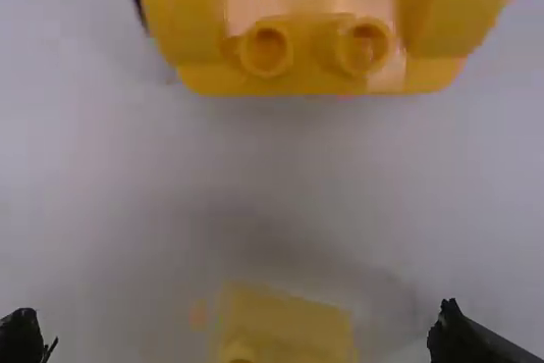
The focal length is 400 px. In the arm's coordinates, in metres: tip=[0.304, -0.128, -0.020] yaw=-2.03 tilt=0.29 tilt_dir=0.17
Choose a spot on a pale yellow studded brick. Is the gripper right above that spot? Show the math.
Pale yellow studded brick: pixel (284, 362)
Where the gripper would land: (233, 332)
Error right in the image ≈ 0.013 m
Error up in the image ≈ -0.003 m
Image right, in the arm's axes = (cos(yaw), sin(yaw)) = (cos(-2.03), sin(-2.03)) = (-0.443, -0.896)
Image up, in the arm's axes = (-sin(yaw), cos(yaw)) = (0.896, -0.443)
Move = error right × image right + error up × image up = 0.013 × (-0.443, -0.896) + (-0.003) × (0.896, -0.443) = (-0.008, -0.010) m
Goal = tip + move = (0.304, -0.128) + (-0.008, -0.010) = (0.296, -0.138) m
Length of the move = √((-0.008)² + (-0.010)²) = 0.013 m
Lined up (within 0.02 m)? 0.013 < 0.02, so yes
